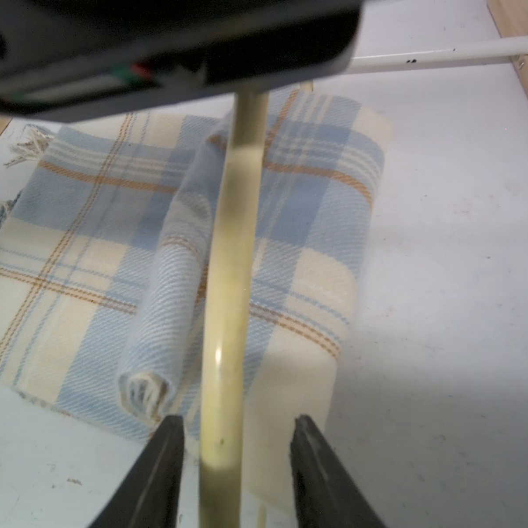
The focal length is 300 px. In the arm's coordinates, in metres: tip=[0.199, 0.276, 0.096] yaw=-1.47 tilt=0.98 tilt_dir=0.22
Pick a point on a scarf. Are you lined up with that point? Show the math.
Scarf: pixel (80, 256)
Spot straight below the gripper: (232, 432)
Gap right in the image ≈ -0.136 m
Gap up in the image ≈ 0.116 m
Image right, in the arm's axes = (cos(yaw), sin(yaw)) = (cos(-1.47), sin(-1.47)) = (0.101, -0.995)
Image up, in the arm's axes = (-sin(yaw), cos(yaw)) = (0.995, 0.101)
Move = gap right × image right + gap up × image up = -0.136 × (0.101, -0.995) + 0.116 × (0.995, 0.101) = (0.102, 0.147) m
New position = tip + move = (0.199, 0.276) + (0.102, 0.147) = (0.301, 0.423) m
Length of the move = √(0.102² + 0.147²) = 0.179 m
Lined up (within 0.02 m)? 0.179 ≥ 0.02, so no
